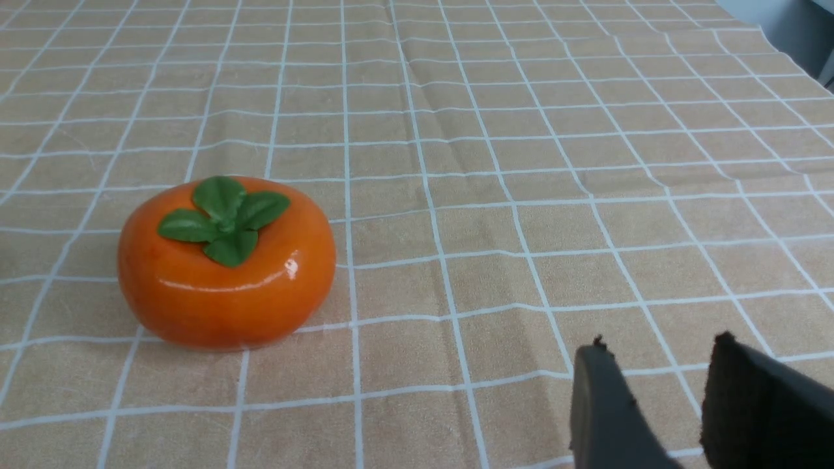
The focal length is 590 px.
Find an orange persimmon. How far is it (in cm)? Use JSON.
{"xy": [227, 246], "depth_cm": 23.3}
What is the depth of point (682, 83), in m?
0.466
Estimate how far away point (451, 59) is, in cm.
48.7
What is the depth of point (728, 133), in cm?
41.1
